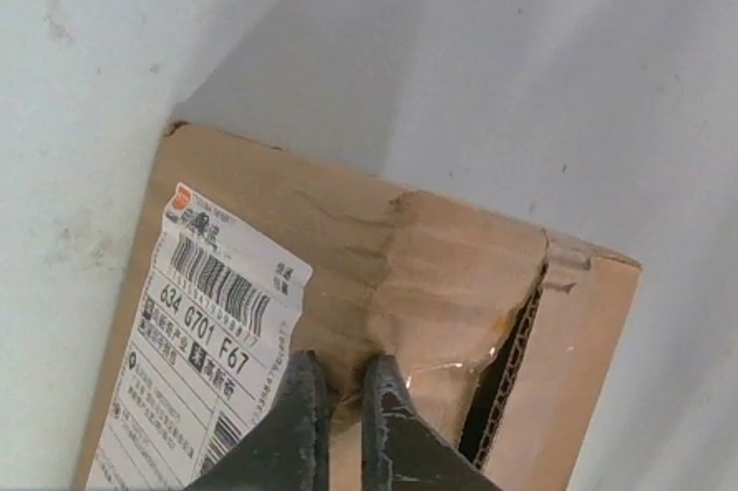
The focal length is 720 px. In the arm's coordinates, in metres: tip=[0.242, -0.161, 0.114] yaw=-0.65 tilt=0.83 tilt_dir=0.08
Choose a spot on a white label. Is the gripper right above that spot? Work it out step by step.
White label: at (224, 281)
Where the gripper would land: (147, 252)
Gap right in the image: about -0.006 m (measured in the arm's xy plane; from this camera angle, the point appears right of the landing spot)
Gap up in the image: about 0.009 m (measured in the arm's xy plane; from this camera angle, the point appears below the landing spot)
Image right, in the arm's axes = (cos(yaw), sin(yaw)) = (cos(-0.65), sin(-0.65)) = (0.796, -0.605)
Image up, in the arm's axes = (-sin(yaw), cos(yaw)) = (0.605, 0.796)
Move = gap right * image right + gap up * image up = -0.006 * (0.796, -0.605) + 0.009 * (0.605, 0.796) = (0.001, 0.011) m
Target = tip + move = (0.242, -0.161) + (0.001, 0.011) = (0.243, -0.150) m
Length of the move = sqrt(0.001^2 + 0.011^2) = 0.011 m
Lined up (within 0.02 m)? 0.011 < 0.02, so yes
